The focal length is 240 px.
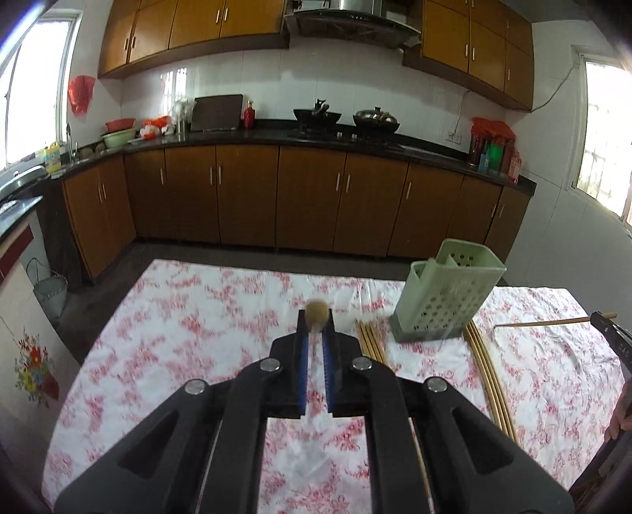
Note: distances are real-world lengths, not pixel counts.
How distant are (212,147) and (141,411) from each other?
1338 mm

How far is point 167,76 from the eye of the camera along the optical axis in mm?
1308

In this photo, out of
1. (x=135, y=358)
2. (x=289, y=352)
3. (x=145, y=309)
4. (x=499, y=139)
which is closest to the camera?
(x=289, y=352)

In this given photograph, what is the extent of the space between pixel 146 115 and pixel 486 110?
297.4cm

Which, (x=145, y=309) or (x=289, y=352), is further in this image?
(x=145, y=309)

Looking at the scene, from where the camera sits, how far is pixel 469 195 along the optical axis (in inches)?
51.99

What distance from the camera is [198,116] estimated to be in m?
1.47

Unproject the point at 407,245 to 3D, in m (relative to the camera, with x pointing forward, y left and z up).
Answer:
(1.537, -0.622, 0.082)

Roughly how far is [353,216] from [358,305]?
1.11 m

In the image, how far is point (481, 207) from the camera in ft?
4.44

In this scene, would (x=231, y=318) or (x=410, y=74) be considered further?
(x=410, y=74)

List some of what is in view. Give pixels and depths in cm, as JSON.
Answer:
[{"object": "green slotted holder", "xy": [446, 293], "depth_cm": 26.2}]

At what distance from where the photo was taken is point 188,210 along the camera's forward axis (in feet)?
4.56

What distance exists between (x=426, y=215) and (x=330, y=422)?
145.5 centimetres

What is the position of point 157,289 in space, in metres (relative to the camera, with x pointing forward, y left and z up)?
(0.343, 0.262, -0.052)

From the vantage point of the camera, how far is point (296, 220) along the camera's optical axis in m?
1.44

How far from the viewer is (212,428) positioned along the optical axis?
58 millimetres

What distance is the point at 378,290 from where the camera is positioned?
410mm
